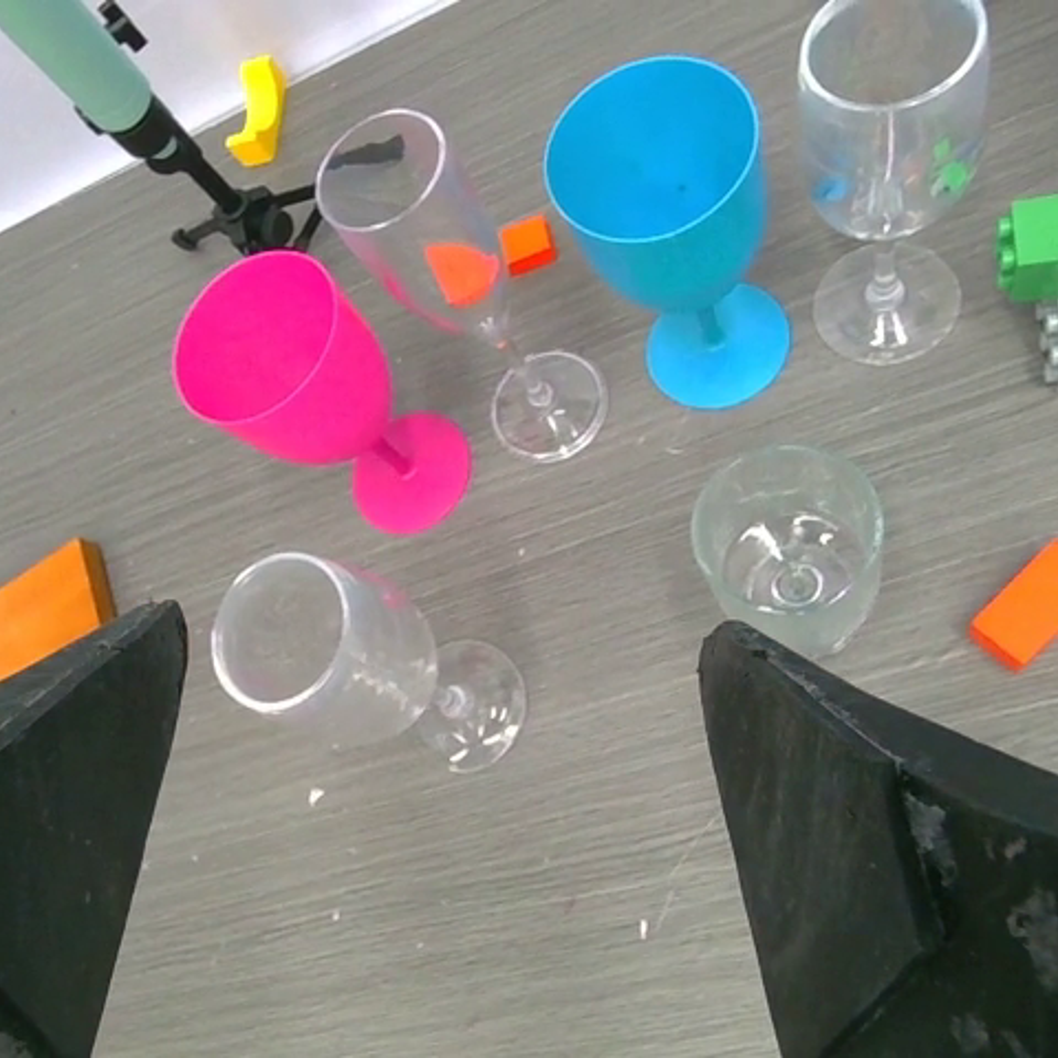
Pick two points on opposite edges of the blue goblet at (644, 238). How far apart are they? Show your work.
Actual size ≈ 7.1 cm
Opposite edges: (579, 247), (763, 222)
Size in the image = √((763 − 579)² + (247 − 222)²) = 186 px
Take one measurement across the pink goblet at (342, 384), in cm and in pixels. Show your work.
Actual size ≈ 6.9 cm
Opposite edges: (272, 455), (381, 346)
Size in the image = √((381 − 272)² + (455 − 346)²) = 154 px
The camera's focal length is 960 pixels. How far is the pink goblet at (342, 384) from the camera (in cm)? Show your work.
Distance from the camera = focal length × actual size / size in the image = 960 × 6.9 / 154 = 43.0 cm
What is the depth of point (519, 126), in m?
0.606
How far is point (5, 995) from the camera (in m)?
0.093
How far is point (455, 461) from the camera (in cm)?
54.3
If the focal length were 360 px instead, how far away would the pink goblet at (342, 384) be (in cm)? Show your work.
Distance from the camera = focal length × actual size / size in the image = 360 × 6.9 / 154 = 16.1 cm
